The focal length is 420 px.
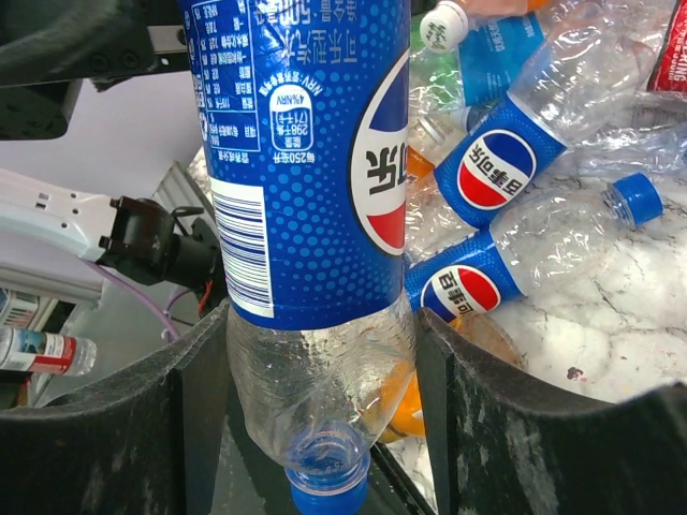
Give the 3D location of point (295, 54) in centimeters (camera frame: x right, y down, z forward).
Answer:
(-1.0, -4.2, 8.5)

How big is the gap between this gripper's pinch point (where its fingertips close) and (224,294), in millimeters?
414

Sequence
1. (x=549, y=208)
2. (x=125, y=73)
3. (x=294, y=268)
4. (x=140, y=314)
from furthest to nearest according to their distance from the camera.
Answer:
(x=140, y=314), (x=549, y=208), (x=125, y=73), (x=294, y=268)

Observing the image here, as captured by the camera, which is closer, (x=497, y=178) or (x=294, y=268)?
(x=294, y=268)

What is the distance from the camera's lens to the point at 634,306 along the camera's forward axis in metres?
0.26

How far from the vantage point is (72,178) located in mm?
688

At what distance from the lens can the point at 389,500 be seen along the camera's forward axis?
320 millimetres

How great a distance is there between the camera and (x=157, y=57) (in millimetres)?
155

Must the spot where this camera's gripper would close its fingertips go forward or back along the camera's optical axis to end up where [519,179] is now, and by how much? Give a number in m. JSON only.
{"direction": "forward", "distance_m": 0.123}

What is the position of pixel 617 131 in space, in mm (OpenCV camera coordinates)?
(194, -92, 297)

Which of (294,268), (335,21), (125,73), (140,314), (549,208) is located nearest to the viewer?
(335,21)

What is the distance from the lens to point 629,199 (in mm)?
249

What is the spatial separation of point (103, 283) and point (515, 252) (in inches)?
30.98

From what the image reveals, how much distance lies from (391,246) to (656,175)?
225mm

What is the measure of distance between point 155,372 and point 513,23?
1.128 ft

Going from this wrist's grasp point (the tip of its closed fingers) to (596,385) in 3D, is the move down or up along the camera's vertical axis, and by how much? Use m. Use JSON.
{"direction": "down", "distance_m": 0.059}

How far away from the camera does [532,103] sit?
258 millimetres

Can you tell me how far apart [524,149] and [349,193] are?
0.20 metres

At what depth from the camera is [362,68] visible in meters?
0.09

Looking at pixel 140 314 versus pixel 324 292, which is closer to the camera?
pixel 324 292

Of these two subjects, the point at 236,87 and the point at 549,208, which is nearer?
the point at 236,87

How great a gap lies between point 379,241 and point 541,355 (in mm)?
227

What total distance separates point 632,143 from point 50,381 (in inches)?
38.28

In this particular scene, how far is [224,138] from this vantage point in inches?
3.77

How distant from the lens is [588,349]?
270 millimetres

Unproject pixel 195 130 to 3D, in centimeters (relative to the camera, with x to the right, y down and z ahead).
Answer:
(-27.1, -23.4, 75.1)

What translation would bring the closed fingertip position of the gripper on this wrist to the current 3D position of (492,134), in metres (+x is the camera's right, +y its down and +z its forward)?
(0.100, -0.101, 0.123)
